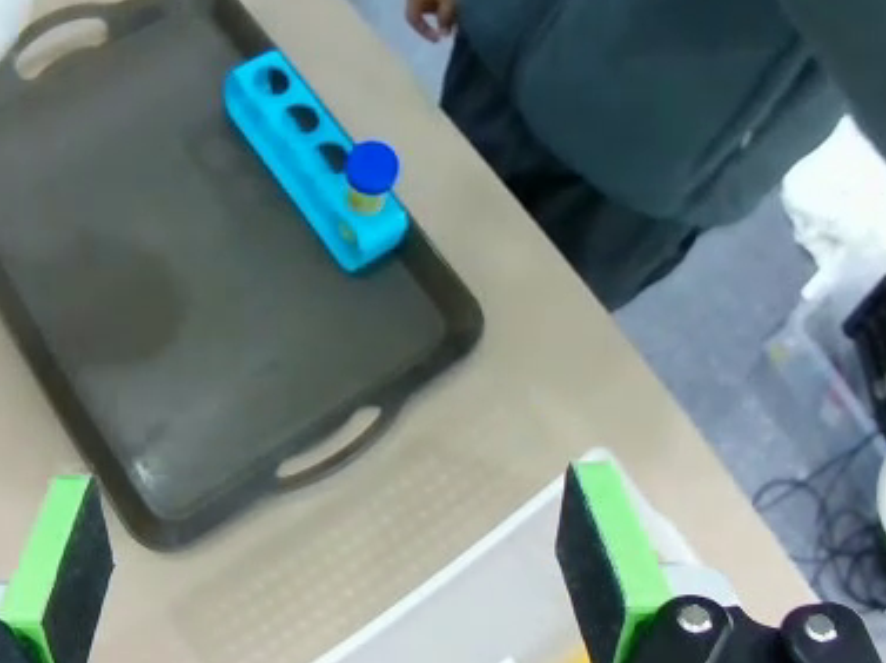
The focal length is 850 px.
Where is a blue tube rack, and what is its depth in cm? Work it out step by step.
Position in the image: (285, 123)
Edges: (244, 64), (384, 253)
Apparent size = √((384 - 244)² + (253 - 64)²) = 235 px
Actual size ≈ 17.3 cm
Distance from the camera = focal length · actual size / apparent size = 850 · 17.3 / 235 = 62.6 cm
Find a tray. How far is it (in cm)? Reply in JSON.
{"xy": [196, 342], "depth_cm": 59.0}
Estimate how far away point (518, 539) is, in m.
0.560
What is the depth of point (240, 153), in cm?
65.1
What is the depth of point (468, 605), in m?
0.539
